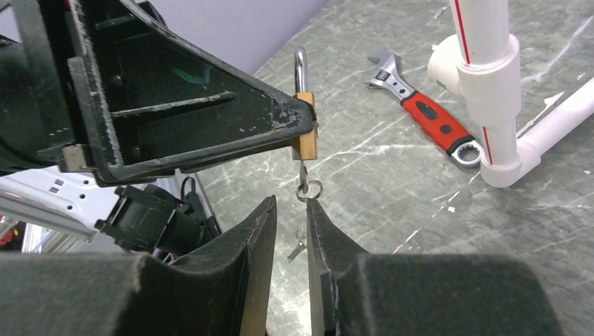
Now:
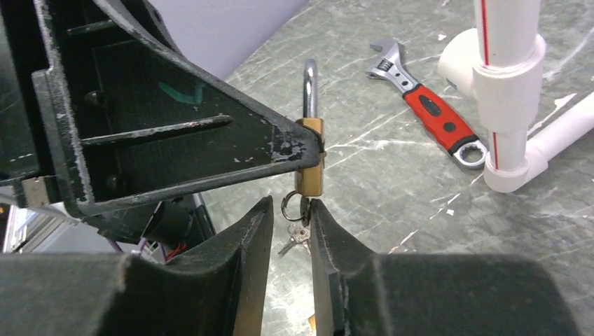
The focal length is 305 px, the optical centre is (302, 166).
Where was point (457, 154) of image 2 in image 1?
[454, 154]
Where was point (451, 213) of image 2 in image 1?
[452, 210]
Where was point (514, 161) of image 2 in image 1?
[507, 155]
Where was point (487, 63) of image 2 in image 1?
[469, 61]
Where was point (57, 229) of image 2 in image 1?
[72, 246]
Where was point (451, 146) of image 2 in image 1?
[449, 147]
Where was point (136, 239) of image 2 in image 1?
[151, 248]
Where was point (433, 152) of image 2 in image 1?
[432, 153]
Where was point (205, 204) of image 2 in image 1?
[215, 215]
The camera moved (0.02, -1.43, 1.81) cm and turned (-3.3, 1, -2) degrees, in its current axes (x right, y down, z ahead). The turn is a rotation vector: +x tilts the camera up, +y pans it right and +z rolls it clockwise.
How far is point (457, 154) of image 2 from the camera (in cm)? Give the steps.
Match in image 1: (454, 154)
Lens distortion: small
Without the rotation = (454, 154) rotated by (3.3, -1, 2) degrees = (449, 142)
Parallax in y = 142 - 154 = -12 px
Pixels from centre = 142 - 166 = -24 px
Depth = (focal length * move down - pixels from centre * move ahead) / parallax = (305 * (-1.43) - (-24) * 1.81) / (-12) = (-436.15 - (-43.44)) / (-12) = -392.71 / (-12) = 32.7 cm
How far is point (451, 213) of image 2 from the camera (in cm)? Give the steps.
Match in image 1: (452, 210)
Lens distortion: small
Without the rotation = (452, 210) rotated by (3.3, -1, 2) degrees = (443, 197)
Parallax in y = 197 - 213 = -16 px
Pixels from centre = 197 - 166 = 31 px
Depth = (focal length * move down - pixels from centre * move ahead) / parallax = (305 * (-1.43) - 31 * 1.81) / (-16) = (-436.15 - 56.11) / (-16) = -492.26 / (-16) = 30.8 cm
